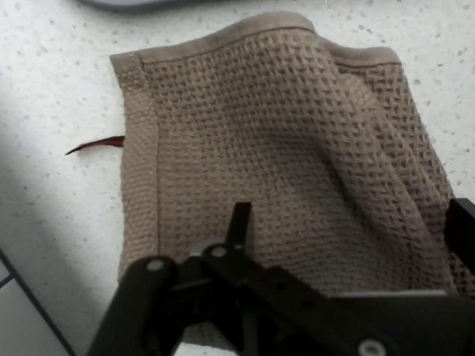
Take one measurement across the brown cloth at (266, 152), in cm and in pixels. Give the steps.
True size ~ 15.0 cm
Endpoints: (124, 148), (437, 157)
Apparent size = sqrt((437 - 124)**2 + (157 - 148)**2) = 313 px
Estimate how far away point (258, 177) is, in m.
0.175
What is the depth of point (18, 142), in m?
0.219
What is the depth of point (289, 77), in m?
0.142
